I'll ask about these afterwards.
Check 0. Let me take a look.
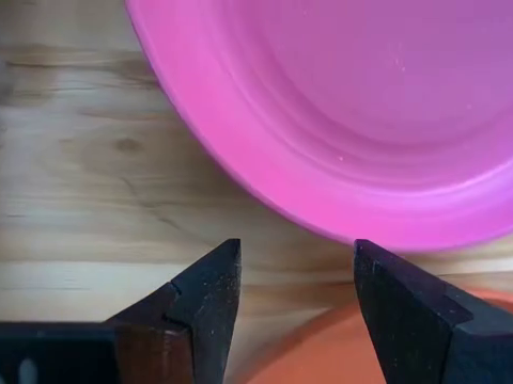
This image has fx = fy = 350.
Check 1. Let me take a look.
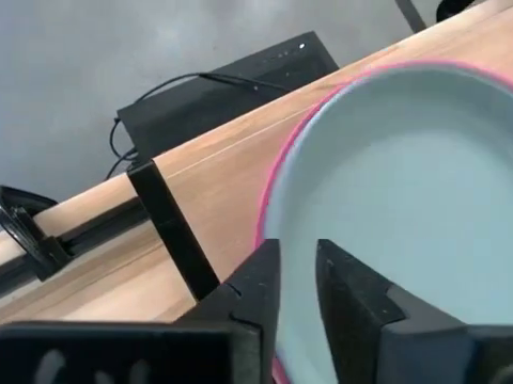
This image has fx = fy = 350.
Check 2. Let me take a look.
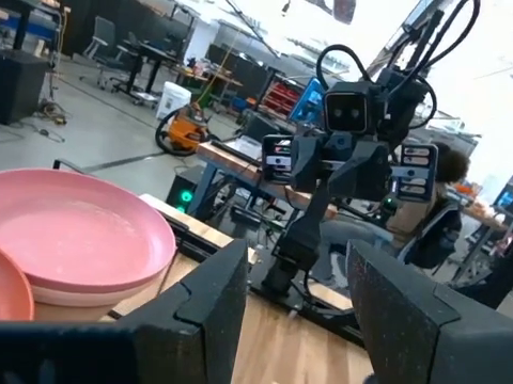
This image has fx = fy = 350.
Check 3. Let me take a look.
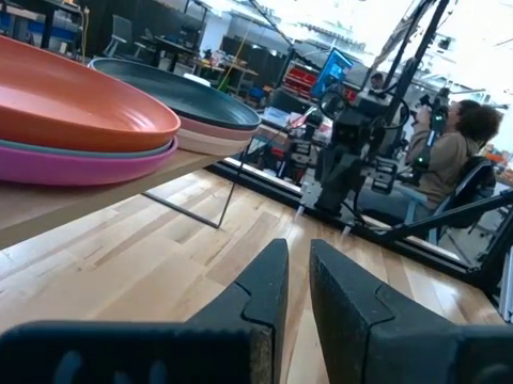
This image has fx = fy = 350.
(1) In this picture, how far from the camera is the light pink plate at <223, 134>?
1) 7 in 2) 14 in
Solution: 2)
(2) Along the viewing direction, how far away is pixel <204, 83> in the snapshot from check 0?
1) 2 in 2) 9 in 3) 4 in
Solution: 3)
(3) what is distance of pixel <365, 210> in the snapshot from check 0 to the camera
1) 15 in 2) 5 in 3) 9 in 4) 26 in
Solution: 2)
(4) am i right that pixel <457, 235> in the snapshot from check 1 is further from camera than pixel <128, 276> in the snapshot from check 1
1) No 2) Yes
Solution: 1)
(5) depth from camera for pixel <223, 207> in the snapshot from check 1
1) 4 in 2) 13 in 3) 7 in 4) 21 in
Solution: 3)
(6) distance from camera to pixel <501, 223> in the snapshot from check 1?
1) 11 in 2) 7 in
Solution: 2)
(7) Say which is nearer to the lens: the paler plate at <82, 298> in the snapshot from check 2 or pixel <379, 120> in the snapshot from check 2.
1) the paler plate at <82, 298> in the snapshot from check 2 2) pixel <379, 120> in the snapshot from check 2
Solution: 1)
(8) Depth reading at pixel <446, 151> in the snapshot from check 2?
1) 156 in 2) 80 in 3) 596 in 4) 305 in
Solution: 2)
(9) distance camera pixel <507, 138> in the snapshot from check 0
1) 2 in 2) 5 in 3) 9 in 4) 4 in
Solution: 2)
